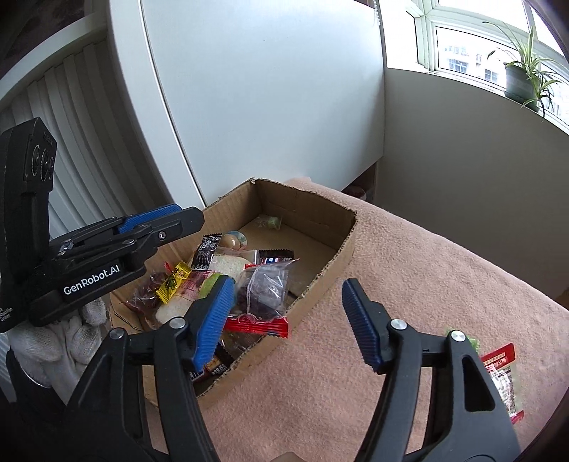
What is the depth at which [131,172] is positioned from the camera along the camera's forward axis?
309 millimetres

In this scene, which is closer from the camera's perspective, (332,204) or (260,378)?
(260,378)

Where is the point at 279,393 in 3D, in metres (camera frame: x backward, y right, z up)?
(-0.151, -0.005, -0.149)

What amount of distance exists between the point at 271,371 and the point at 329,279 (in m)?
0.10

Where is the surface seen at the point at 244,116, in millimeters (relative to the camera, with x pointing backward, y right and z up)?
(-294, -61, 161)

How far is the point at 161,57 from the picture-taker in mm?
170

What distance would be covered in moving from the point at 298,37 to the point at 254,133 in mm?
205

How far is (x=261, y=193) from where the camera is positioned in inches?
12.34

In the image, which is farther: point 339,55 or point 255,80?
point 339,55

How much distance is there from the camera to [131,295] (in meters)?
0.20

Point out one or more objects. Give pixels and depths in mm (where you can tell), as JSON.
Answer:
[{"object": "pink cloth", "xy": [409, 284], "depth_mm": 208}, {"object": "open cardboard box", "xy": [341, 249], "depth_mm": 185}, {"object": "red-and-white packet", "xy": [501, 377]}, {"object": "white cabinet", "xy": [267, 89], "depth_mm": 298}]

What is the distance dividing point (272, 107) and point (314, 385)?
37.4 cm

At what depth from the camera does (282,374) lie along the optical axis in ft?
0.54

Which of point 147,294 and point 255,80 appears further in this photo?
point 255,80

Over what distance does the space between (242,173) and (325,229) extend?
16.5 centimetres

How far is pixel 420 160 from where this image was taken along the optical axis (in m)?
0.59

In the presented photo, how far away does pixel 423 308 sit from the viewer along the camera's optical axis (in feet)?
0.60

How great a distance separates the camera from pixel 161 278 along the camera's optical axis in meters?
0.22
